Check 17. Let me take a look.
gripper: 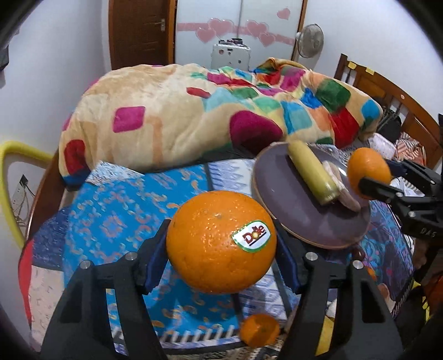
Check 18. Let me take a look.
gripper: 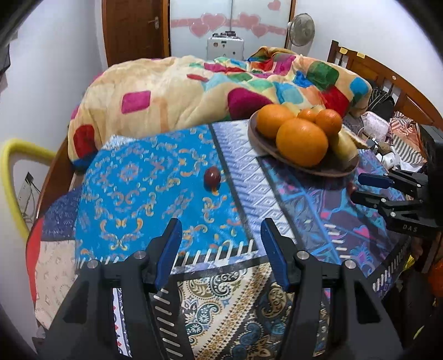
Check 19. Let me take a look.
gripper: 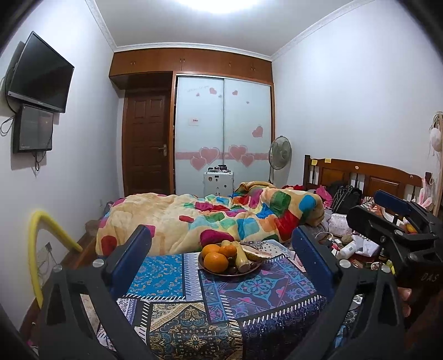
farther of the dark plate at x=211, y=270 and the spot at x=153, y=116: The spot at x=153, y=116.
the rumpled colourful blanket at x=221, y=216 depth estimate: 96.0 centimeters.
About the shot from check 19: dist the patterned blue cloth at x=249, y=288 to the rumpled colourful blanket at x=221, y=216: 60.7 centimeters.
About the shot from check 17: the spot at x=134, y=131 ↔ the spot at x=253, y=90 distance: 45.7 centimeters.
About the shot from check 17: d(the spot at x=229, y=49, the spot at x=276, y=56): 76.8 centimeters.
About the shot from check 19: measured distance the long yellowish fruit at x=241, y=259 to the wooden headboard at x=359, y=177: 138.9 centimeters.
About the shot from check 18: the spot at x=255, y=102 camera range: 42.0 centimeters.
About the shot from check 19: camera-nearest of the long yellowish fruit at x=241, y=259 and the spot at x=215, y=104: The long yellowish fruit at x=241, y=259.
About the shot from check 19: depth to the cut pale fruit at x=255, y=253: 45.8 centimeters.
